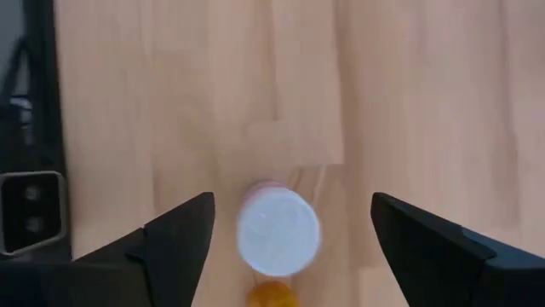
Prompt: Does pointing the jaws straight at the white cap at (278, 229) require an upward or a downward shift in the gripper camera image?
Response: Down.

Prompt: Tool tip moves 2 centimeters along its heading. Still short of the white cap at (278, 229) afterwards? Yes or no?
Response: No.

